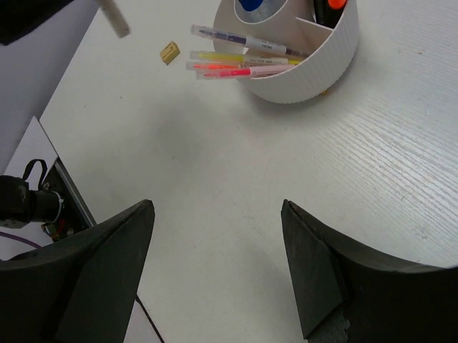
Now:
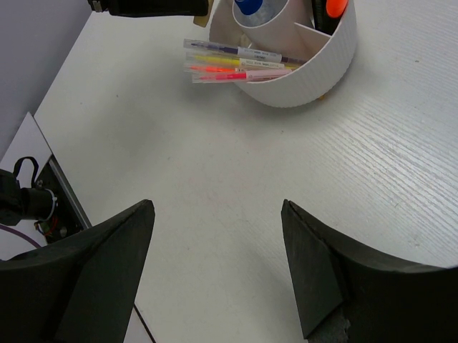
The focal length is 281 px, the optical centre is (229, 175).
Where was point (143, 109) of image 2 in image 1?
[147, 110]
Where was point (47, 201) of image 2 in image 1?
[54, 203]
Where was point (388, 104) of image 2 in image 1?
[392, 97]
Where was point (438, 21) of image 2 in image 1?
[441, 12]
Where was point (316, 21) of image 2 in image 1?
[317, 15]
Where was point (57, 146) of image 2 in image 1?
[63, 149]
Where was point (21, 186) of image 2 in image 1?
[30, 188]
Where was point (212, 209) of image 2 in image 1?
[218, 207]
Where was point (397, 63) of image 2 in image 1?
[400, 55]
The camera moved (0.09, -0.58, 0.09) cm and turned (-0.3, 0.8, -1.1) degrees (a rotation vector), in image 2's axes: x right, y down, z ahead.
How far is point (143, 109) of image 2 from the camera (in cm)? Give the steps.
In image 1: (147, 110)
Lens distortion: small
Corrected for the turn = (147, 110) rotated by (0.3, -0.8, 1.1) degrees = (144, 107)
Disparity in y = 107 - 109 = -2 px, too small to triangulate
Depth by eye ≈ 49.6 cm
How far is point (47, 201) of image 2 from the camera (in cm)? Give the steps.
In image 1: (54, 203)
Lens distortion: small
Corrected for the turn = (54, 203) rotated by (0.3, -0.8, 1.1) degrees = (48, 198)
Disparity in y = 198 - 201 = -3 px, too small to triangulate
Depth by eye ≈ 54.4 cm
